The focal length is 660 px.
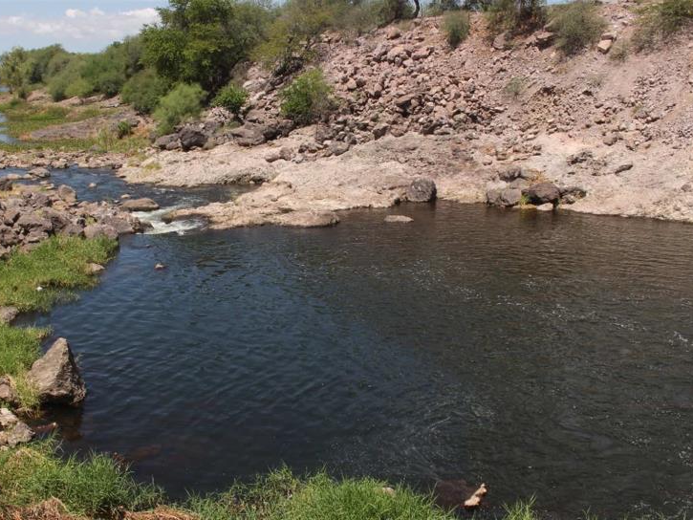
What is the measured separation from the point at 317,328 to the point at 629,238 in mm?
17842

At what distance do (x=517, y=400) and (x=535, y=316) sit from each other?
19.5 feet

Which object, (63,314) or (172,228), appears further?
(172,228)

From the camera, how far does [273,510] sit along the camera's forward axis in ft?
39.0

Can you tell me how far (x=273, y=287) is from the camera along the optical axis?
2514cm

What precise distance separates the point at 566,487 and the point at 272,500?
18.7 feet

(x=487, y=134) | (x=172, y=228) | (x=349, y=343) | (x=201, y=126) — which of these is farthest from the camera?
(x=201, y=126)

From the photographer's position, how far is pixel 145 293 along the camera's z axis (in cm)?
2435

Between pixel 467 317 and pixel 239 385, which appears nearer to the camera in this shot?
pixel 239 385

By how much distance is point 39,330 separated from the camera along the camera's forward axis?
65.8ft

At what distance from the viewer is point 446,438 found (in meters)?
14.7

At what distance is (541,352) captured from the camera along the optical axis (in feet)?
62.7

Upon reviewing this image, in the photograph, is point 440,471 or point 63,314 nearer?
point 440,471

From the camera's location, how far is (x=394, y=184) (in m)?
40.9

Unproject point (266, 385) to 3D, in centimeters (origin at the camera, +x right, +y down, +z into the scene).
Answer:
(-209, 327, 1711)

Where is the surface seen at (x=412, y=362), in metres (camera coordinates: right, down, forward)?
(1.84, 2.87, 18.52)

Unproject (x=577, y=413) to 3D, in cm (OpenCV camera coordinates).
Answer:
(544, 361, 1573)

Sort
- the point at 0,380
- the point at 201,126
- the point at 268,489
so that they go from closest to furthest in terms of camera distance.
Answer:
the point at 268,489
the point at 0,380
the point at 201,126

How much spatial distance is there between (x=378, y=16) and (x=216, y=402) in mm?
51151

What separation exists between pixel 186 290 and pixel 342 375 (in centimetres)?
941

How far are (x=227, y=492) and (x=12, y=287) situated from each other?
1474 cm

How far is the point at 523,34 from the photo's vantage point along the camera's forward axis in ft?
168

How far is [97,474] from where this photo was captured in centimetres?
1154
